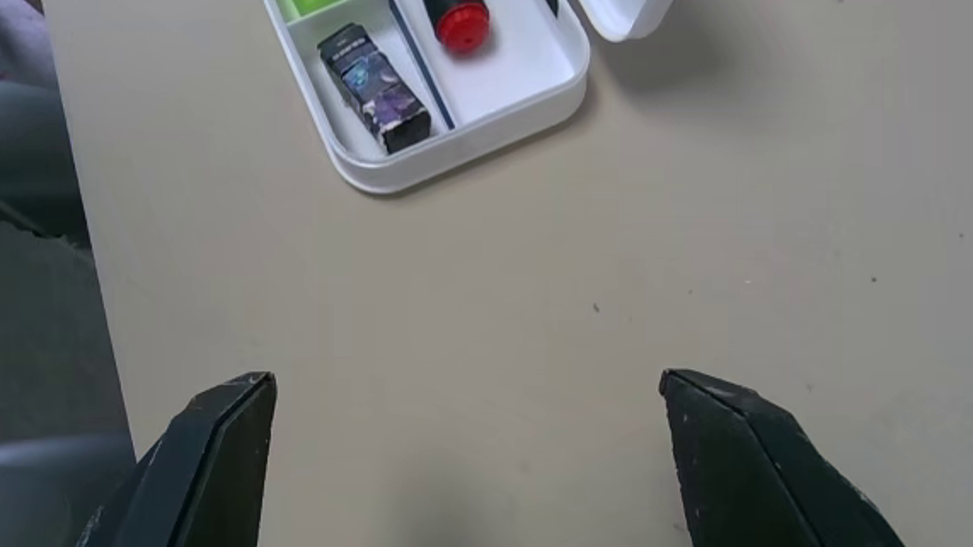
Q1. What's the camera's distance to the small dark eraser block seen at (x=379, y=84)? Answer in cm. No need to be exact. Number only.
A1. 21

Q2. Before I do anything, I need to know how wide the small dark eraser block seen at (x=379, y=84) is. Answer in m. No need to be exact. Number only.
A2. 0.02

